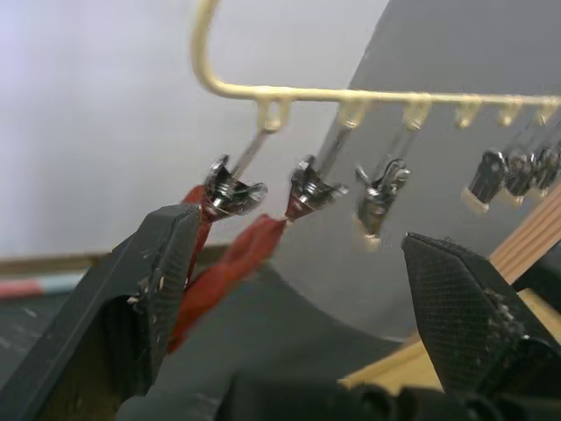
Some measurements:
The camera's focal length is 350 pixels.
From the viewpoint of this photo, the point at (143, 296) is 0.063 meters away.
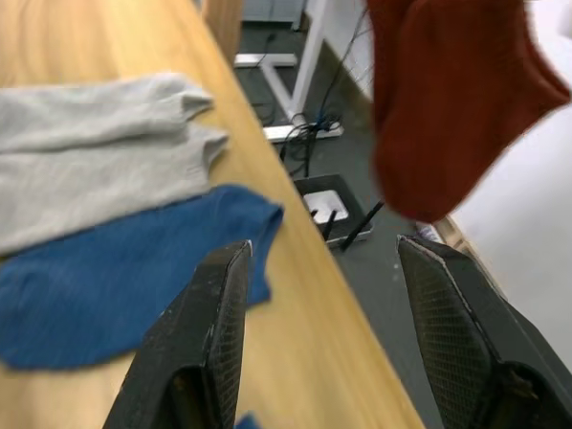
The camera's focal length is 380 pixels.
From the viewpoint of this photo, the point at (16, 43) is 0.345 meters away.
